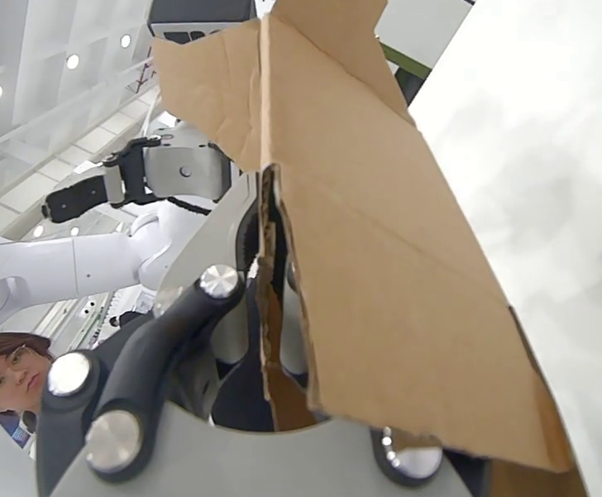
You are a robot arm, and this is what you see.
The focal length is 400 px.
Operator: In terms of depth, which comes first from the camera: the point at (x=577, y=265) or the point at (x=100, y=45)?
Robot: The point at (x=577, y=265)
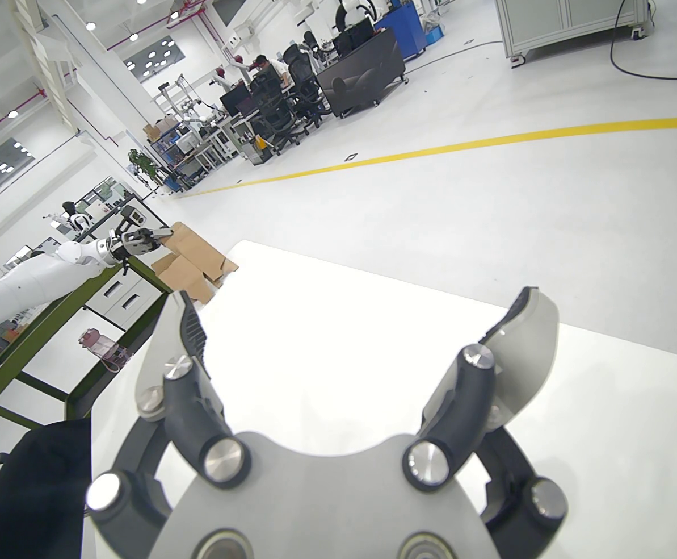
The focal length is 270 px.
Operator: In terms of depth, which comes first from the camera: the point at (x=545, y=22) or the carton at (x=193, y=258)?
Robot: The carton at (x=193, y=258)
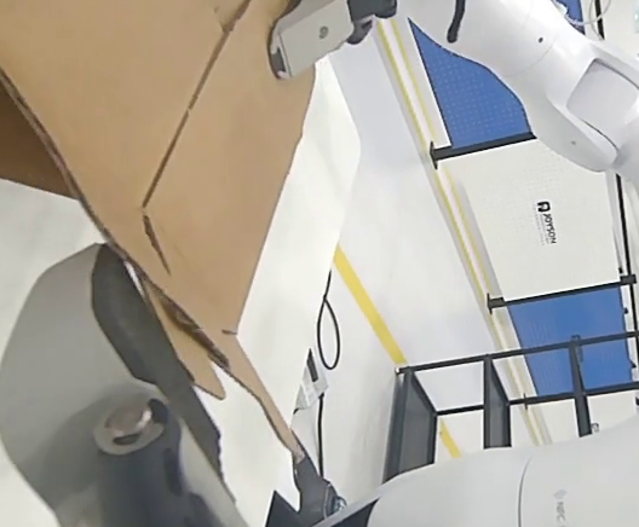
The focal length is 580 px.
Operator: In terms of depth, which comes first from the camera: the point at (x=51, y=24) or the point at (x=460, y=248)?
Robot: The point at (x=51, y=24)
